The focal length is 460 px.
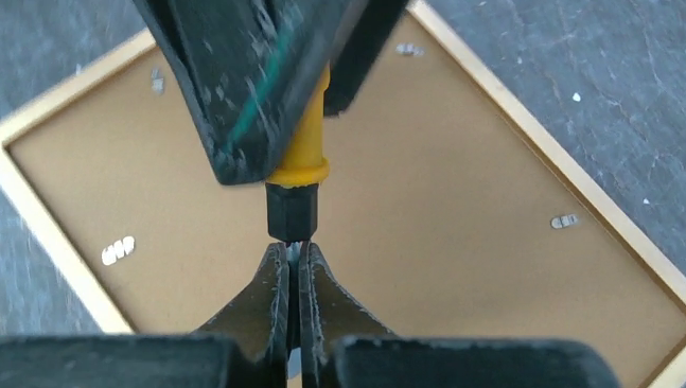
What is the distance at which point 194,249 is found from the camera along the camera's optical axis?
310mm

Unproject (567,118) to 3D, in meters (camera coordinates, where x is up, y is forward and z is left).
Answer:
(0.062, 0.391, -0.182)

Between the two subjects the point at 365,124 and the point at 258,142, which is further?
the point at 365,124

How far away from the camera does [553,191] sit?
0.360 metres

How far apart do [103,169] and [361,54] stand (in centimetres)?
23.9

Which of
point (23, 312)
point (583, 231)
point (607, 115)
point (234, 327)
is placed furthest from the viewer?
point (607, 115)

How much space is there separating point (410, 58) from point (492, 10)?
0.316ft

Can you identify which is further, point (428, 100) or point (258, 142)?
point (428, 100)

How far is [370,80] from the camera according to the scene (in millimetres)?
360

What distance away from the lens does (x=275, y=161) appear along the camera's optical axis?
0.327 ft

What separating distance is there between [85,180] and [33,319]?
0.100 meters

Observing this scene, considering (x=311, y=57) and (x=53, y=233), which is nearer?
(x=311, y=57)

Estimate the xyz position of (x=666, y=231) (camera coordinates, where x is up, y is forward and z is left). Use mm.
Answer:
(-29, 379, -250)

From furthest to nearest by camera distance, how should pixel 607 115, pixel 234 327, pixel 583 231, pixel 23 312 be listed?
pixel 607 115, pixel 583 231, pixel 23 312, pixel 234 327

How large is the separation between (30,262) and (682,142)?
1.683 ft

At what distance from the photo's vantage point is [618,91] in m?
0.405

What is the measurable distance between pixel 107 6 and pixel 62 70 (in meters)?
0.064

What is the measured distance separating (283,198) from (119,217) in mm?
240

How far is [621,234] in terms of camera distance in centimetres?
35.2

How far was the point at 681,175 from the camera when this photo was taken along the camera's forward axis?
1.291ft

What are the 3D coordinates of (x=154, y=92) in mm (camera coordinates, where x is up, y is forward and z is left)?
(76, 331, 141)

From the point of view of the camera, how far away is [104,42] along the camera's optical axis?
1.130ft

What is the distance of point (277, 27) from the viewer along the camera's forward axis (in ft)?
0.279
